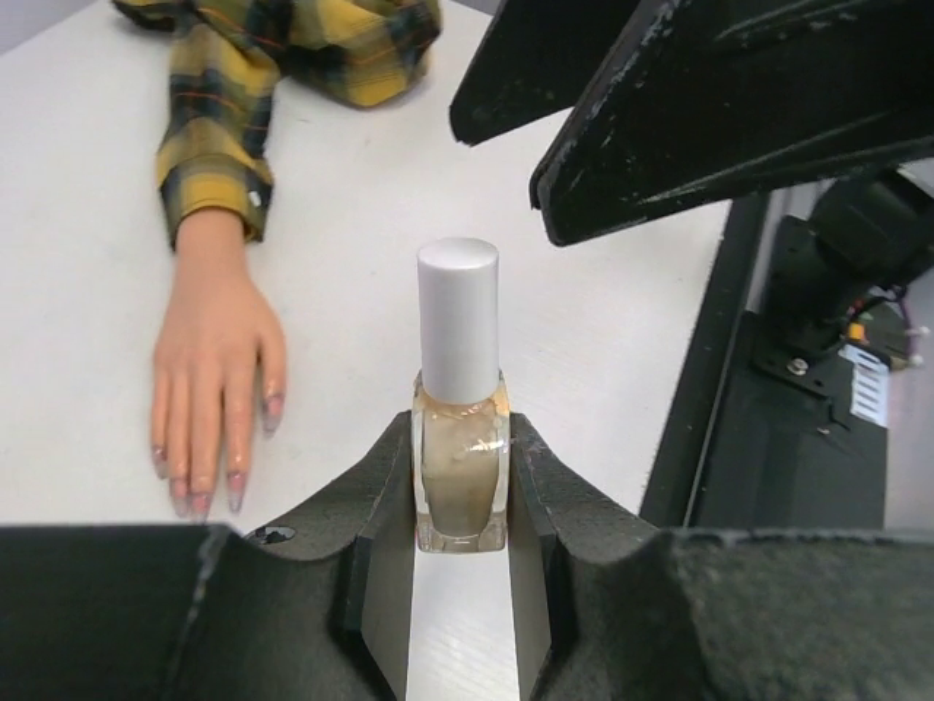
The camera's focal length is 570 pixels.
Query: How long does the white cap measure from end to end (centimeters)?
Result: Roughly 3.3 cm at its longest.
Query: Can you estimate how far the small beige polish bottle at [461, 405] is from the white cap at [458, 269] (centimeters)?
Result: roughly 3.0 cm
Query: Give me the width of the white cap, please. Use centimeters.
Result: Maybe 1.5 cm.
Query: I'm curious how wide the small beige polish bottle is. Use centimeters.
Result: 1.9 cm wide.
